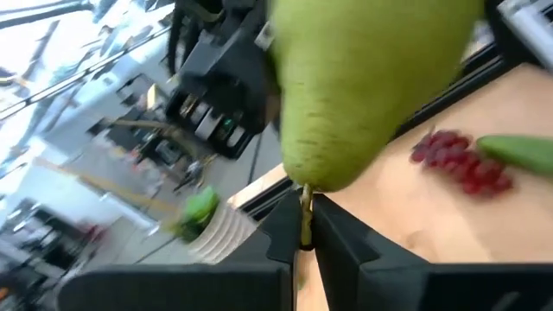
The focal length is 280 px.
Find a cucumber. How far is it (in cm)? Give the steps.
Position in the image: (523, 151)
Opposite edges: (513, 165), (517, 134)
Size in pixels = √((517 − 513)² + (165 − 134)²) = 31 px
True size ≈ 3.6 cm
Depth = focal length × true size / size in pixels = 280 × 3.6 / 31 = 32.5 cm
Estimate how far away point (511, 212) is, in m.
0.303
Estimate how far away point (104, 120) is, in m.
4.801
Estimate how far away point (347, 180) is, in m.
0.106
